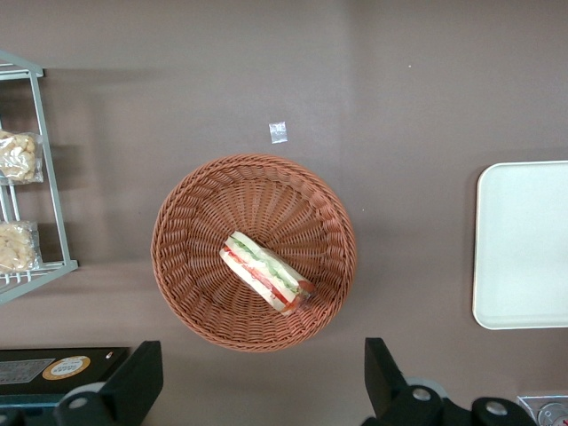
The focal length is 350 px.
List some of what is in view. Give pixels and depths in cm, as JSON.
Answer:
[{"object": "tray", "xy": [523, 248], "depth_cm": 53.6}, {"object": "sandwich", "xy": [264, 272], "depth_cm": 46.2}]

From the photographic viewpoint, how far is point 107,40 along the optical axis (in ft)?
1.68

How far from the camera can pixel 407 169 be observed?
0.53 meters

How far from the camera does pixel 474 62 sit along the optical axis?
0.50 meters

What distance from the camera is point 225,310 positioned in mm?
558

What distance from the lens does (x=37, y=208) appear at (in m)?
0.55

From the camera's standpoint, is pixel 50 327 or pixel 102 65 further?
pixel 50 327

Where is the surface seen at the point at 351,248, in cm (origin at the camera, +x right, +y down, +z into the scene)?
(9.1, 4.3, 49.0)

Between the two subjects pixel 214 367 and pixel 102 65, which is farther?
pixel 214 367

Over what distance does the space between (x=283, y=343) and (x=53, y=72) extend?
1.772 feet

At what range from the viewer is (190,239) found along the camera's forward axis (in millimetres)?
539

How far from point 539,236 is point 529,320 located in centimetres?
13.9

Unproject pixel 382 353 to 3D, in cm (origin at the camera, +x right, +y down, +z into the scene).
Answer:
(3.6, 5.1, 12.9)

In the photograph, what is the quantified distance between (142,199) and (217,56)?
0.25m

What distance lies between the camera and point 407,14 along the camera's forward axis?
1.632 feet

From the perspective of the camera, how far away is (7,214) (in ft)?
1.76

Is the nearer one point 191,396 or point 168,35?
point 168,35

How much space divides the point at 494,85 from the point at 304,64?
284 mm
